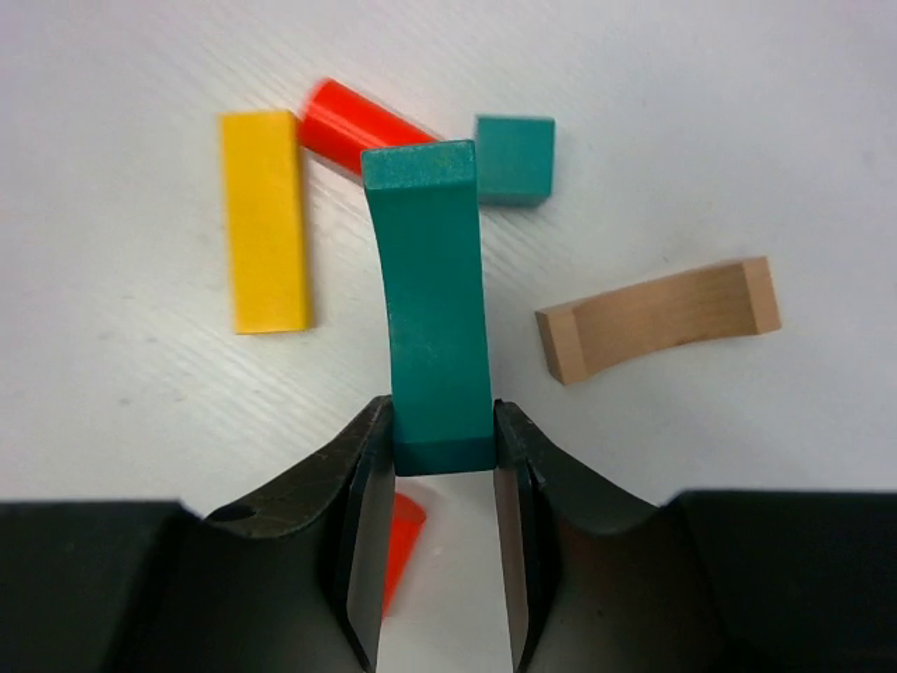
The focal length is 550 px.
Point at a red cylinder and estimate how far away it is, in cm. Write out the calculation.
Pixel: (344, 125)
Opposite edges: (345, 168), (379, 107)
Span in pixels = √((379 - 345)² + (168 - 107)²) = 70 px
Physical span ≈ 2.3 cm
Distance = focal length × physical span / span in pixels = 550 × 2.3 / 70 = 18.1 cm
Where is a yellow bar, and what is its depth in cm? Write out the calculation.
Pixel: (259, 146)
Opposite edges: (257, 113), (275, 331)
Span in pixels = √((275 - 257)² + (331 - 113)²) = 219 px
Physical span ≈ 7.3 cm
Distance = focal length × physical span / span in pixels = 550 × 7.3 / 219 = 18.3 cm
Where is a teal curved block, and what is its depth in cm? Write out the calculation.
Pixel: (418, 185)
Opposite edges: (417, 146), (446, 471)
Span in pixels = √((446 - 417)² + (471 - 146)²) = 326 px
Physical span ≈ 7.6 cm
Distance = focal length × physical span / span in pixels = 550 × 7.6 / 326 = 12.8 cm
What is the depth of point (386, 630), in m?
0.21
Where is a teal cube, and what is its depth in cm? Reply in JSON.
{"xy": [515, 146], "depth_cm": 17.4}
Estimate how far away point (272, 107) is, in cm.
19.6
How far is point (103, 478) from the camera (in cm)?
20.5
